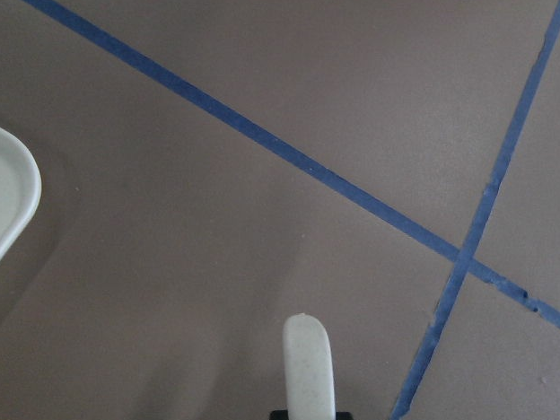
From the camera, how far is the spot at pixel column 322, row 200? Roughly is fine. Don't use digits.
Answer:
ten inches
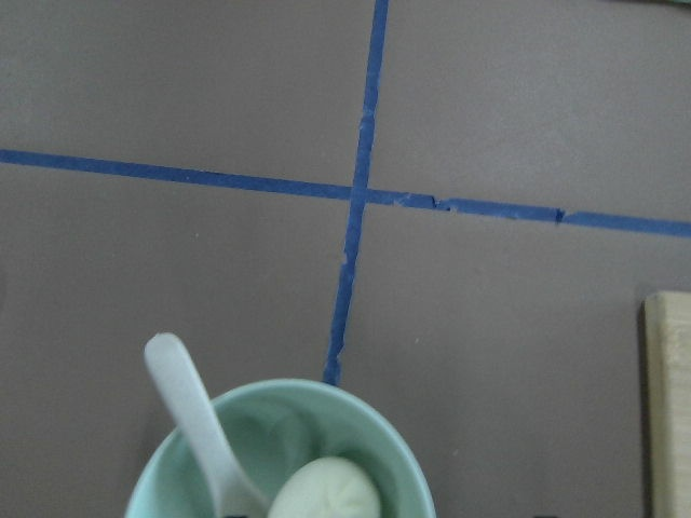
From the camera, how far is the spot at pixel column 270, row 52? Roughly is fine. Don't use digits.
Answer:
sixteen inches
